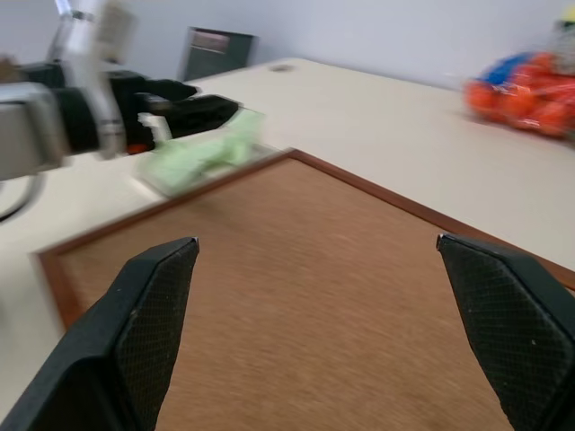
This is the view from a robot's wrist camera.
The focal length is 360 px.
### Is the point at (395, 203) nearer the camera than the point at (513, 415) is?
no

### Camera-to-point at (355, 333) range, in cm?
Close to 22.1 cm.

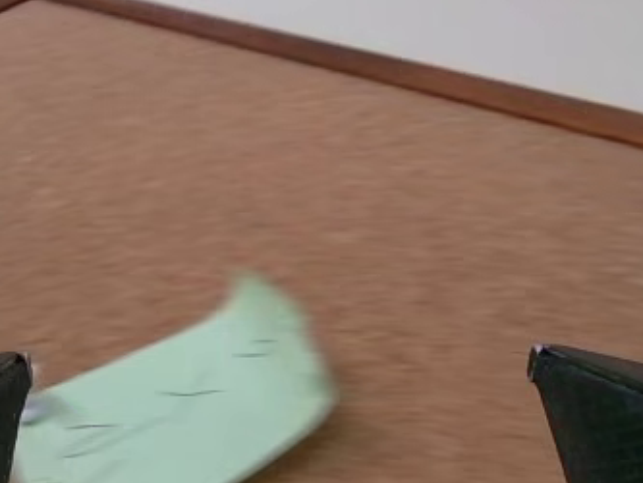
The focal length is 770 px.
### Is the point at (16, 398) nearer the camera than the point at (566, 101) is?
yes

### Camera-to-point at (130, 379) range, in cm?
Close to 17.9 cm.

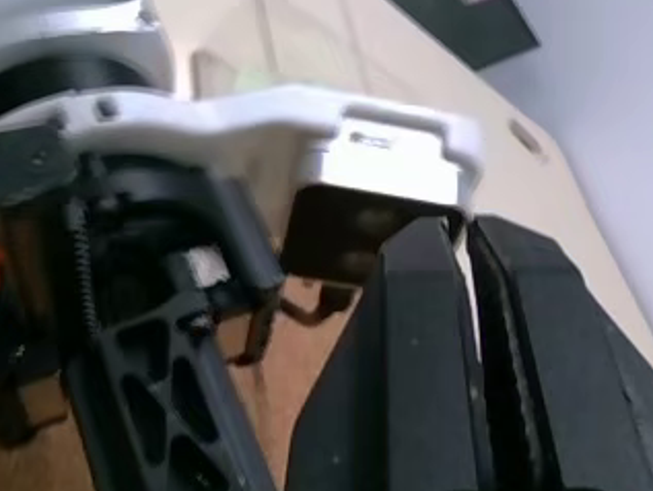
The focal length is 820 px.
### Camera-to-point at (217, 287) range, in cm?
Close to 15.9 cm.

